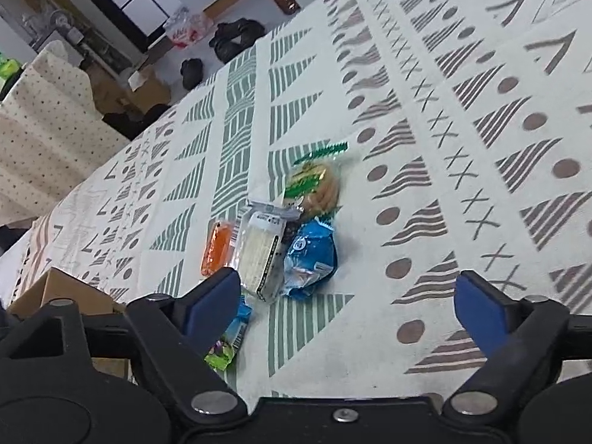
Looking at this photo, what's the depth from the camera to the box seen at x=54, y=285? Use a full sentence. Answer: From the lens, the box seen at x=54, y=285 is about 13.0 in away.
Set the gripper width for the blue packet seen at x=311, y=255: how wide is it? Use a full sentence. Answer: The blue packet seen at x=311, y=255 is roughly 1.3 in across.
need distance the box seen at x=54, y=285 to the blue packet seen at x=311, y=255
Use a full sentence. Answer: The segment joining the box seen at x=54, y=285 and the blue packet seen at x=311, y=255 has a length of 9.8 in.
